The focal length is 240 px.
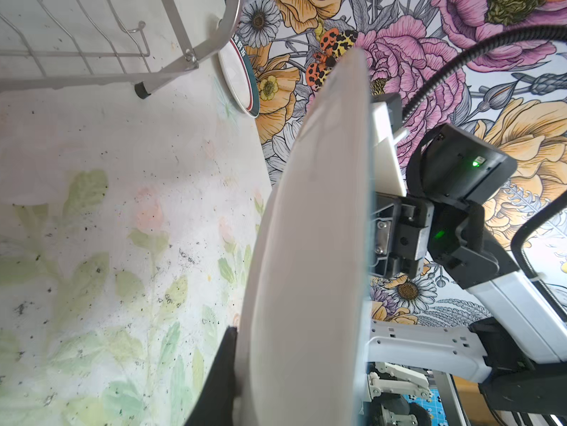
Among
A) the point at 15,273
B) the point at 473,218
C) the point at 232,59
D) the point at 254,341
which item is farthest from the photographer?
the point at 232,59

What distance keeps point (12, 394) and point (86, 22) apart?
0.943 ft

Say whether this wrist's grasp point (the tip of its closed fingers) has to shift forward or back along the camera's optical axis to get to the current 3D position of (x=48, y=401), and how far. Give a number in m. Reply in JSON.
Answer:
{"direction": "forward", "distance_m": 0.043}

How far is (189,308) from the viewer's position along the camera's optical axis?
278 millimetres

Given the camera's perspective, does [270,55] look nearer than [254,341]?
No

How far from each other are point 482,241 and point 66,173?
40.0 cm

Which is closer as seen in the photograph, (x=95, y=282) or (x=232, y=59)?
(x=95, y=282)

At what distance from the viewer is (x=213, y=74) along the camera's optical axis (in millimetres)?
451

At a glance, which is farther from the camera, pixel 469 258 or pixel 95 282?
pixel 469 258

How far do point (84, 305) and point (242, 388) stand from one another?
0.580 ft

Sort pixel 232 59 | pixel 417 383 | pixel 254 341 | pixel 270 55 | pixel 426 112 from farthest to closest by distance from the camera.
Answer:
1. pixel 417 383
2. pixel 270 55
3. pixel 426 112
4. pixel 232 59
5. pixel 254 341

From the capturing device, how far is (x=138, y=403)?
0.646 feet

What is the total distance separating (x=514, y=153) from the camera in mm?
625

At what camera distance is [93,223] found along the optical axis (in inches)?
7.22

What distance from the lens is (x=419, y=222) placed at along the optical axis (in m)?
0.22

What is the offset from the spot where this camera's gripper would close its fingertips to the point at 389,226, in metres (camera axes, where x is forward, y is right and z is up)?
(0.116, 0.098, 0.038)

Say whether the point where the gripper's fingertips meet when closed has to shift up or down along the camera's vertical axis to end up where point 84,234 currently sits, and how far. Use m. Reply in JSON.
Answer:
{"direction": "up", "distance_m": 0.031}

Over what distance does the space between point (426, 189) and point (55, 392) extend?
346 mm

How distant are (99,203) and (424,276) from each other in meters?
0.80

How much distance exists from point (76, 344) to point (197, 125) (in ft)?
1.00

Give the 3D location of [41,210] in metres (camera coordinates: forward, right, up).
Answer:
(0.150, -0.172, 0.001)

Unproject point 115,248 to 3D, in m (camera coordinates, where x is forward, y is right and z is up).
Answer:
(0.199, -0.152, -0.030)

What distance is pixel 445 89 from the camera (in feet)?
2.03

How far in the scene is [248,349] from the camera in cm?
7.2

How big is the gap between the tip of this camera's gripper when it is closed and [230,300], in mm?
293

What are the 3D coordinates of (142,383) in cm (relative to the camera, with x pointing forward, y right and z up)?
(20.3, -12.7, -14.3)

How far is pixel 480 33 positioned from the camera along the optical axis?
0.58 meters
